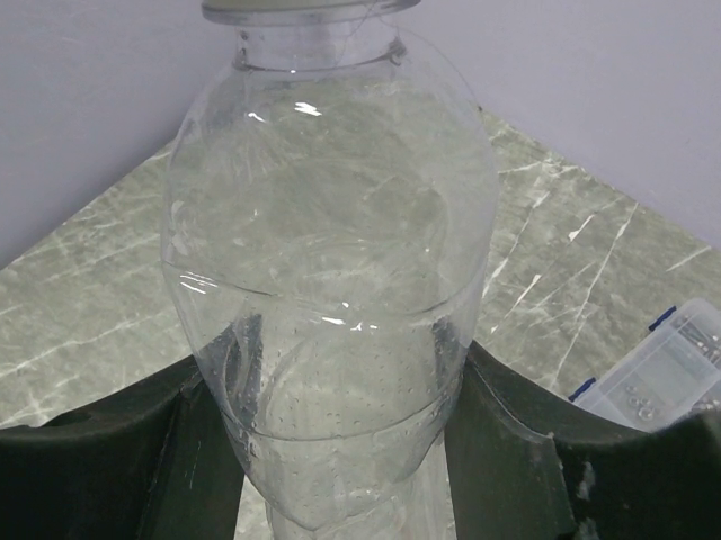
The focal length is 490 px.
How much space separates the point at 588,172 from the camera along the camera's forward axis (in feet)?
2.02

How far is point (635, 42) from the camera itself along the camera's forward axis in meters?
0.47

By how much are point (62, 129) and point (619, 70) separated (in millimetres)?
648

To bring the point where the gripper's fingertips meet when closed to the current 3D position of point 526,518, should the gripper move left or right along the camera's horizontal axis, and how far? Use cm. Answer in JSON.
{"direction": "right", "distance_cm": 2.5}

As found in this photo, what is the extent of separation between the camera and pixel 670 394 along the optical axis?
455mm

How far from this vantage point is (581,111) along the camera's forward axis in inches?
22.40

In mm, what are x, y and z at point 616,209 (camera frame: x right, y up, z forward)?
(313, 73, 588)

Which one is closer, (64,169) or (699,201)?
(699,201)

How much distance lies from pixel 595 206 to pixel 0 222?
2.435 feet

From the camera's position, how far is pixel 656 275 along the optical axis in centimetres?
54.7

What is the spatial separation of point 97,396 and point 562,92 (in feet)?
2.08

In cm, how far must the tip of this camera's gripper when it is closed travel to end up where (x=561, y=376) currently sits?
42.8

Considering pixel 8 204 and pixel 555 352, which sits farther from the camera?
pixel 8 204

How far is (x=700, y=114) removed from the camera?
471 millimetres

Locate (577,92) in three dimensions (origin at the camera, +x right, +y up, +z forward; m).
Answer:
(0.251, 0.205, 0.558)

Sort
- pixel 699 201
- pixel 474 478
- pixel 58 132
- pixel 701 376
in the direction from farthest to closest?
1. pixel 58 132
2. pixel 699 201
3. pixel 701 376
4. pixel 474 478

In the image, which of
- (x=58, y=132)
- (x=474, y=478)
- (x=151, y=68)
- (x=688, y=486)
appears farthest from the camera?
(x=151, y=68)

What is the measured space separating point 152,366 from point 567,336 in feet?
1.51

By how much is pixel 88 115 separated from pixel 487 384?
0.68m

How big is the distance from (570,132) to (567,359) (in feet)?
0.93

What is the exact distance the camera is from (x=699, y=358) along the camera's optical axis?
463 millimetres

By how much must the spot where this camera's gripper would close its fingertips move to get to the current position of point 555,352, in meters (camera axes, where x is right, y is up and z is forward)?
(0.213, -0.071, 0.370)

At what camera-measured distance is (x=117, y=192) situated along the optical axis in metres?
0.66

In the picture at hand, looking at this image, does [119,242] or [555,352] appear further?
[119,242]

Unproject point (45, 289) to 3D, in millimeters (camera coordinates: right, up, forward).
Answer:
(-390, -24, 607)

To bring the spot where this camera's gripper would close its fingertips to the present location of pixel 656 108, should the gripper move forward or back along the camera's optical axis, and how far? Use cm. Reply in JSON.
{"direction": "forward", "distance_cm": 35.2}

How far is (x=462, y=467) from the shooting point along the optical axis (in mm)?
105
